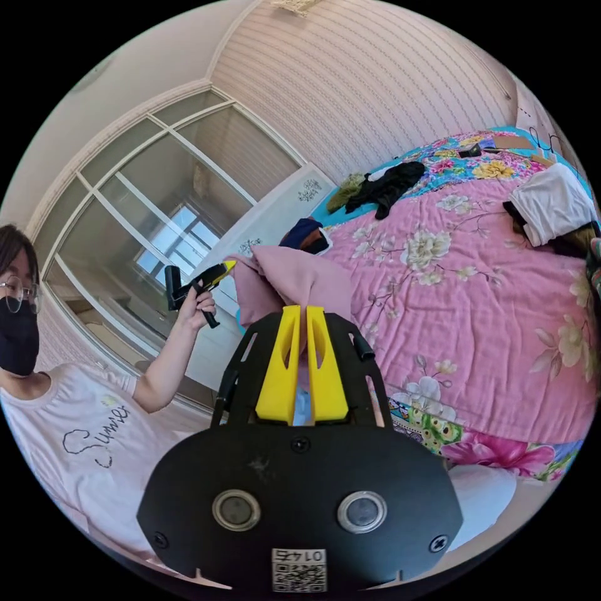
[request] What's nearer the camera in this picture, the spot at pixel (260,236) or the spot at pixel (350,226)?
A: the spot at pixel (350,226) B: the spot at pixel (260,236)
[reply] A
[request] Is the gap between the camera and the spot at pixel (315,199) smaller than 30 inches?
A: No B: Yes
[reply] A
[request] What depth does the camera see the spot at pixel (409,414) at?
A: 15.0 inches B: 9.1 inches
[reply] B
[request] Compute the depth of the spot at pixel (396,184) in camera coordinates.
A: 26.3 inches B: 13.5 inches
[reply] A
